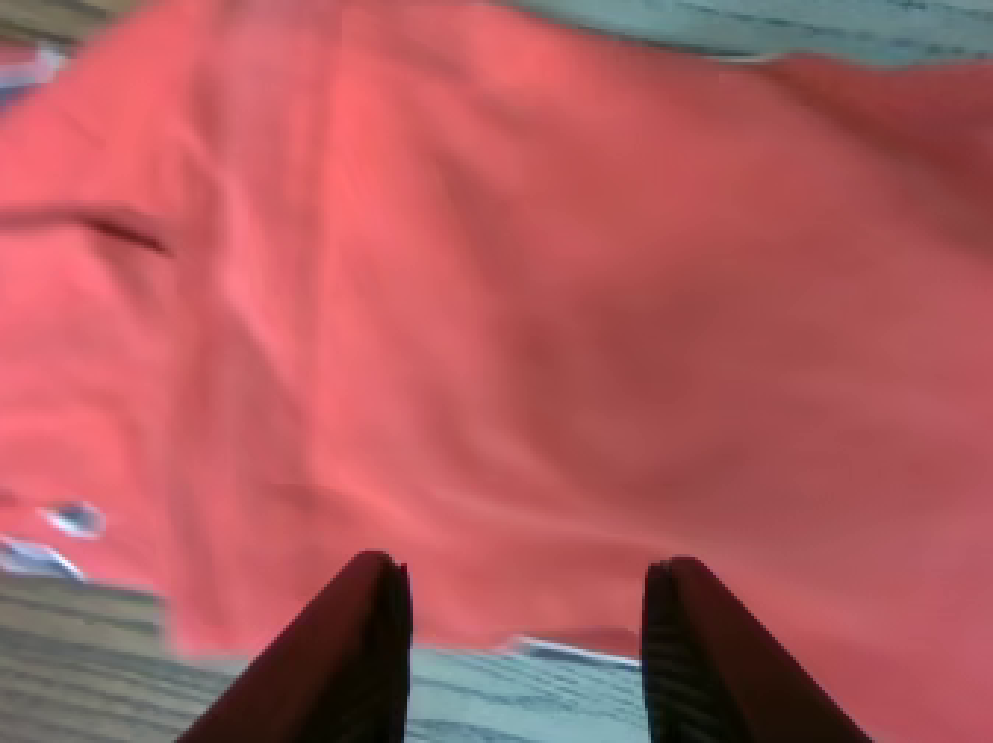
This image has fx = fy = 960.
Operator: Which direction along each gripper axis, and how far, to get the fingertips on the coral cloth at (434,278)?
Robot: Left 0.022 meters, down 0.031 meters, forward 0.139 meters
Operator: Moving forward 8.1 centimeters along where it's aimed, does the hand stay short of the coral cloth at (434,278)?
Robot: Yes
